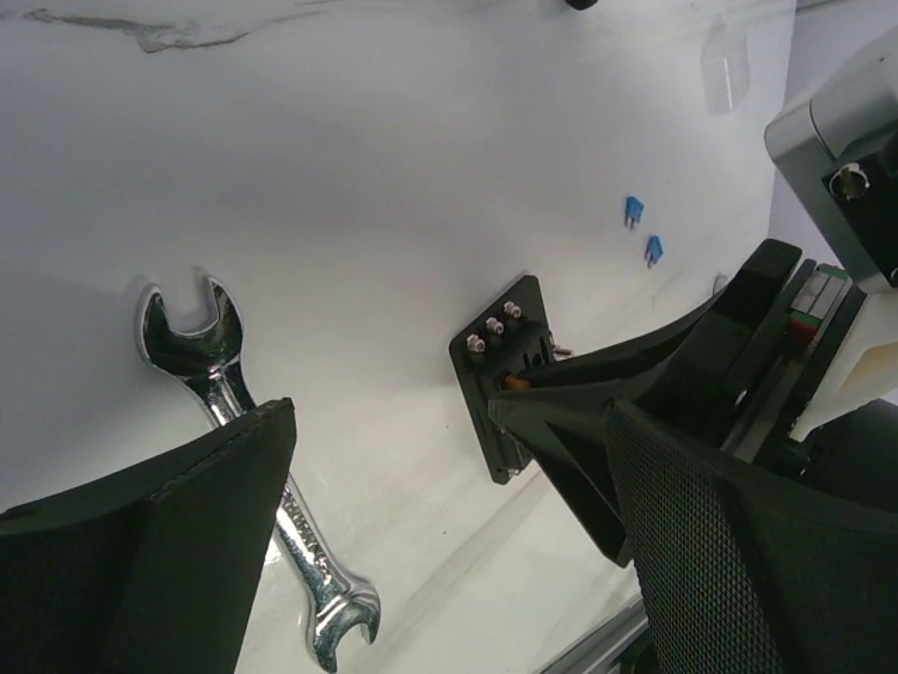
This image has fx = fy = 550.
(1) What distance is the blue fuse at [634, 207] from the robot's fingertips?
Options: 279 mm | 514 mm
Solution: 279 mm
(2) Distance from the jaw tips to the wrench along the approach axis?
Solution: 14 mm
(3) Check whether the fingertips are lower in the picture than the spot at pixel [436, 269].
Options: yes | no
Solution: yes
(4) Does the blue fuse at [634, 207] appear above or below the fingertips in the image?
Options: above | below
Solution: above
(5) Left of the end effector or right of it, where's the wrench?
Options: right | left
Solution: left
